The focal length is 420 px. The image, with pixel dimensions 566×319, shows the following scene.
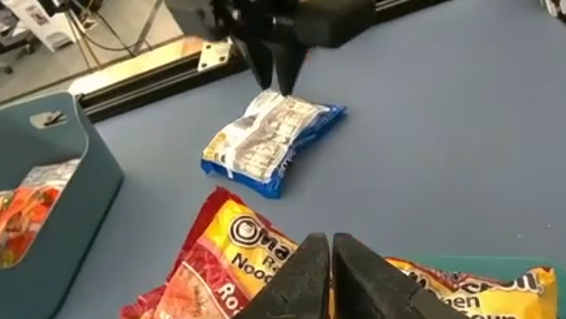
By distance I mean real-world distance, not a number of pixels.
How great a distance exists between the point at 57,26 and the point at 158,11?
34.05 inches

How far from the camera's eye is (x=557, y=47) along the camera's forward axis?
1.432ft

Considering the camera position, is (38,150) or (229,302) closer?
(229,302)

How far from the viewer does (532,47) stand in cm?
44.8

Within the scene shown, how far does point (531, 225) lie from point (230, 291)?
23.1cm

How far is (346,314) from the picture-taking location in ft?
0.276

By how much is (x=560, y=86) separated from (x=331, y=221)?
0.255 m

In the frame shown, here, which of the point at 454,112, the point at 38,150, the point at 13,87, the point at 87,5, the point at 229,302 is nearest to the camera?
the point at 229,302

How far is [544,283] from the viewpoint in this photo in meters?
0.213

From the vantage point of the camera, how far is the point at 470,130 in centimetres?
39.9

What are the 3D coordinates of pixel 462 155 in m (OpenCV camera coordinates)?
(0.165, -0.003, 0.382)

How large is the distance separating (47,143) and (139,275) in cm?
26.6

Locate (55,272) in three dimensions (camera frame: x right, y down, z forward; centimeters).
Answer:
(-23.3, 11.6, 42.9)

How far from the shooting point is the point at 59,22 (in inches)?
137.19

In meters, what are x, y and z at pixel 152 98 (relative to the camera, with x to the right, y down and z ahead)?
(-0.204, -0.096, 0.672)

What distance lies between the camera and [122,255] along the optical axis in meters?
0.455

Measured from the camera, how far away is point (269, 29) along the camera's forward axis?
34.0 cm

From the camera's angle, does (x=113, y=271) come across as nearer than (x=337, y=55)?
Yes

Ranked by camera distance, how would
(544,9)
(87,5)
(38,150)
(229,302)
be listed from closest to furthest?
(229,302) < (544,9) < (38,150) < (87,5)

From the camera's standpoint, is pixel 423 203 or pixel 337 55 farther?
pixel 337 55

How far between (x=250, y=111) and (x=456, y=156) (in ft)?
0.772

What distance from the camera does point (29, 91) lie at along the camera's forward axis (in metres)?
3.238

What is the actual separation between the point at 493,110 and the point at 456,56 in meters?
0.103
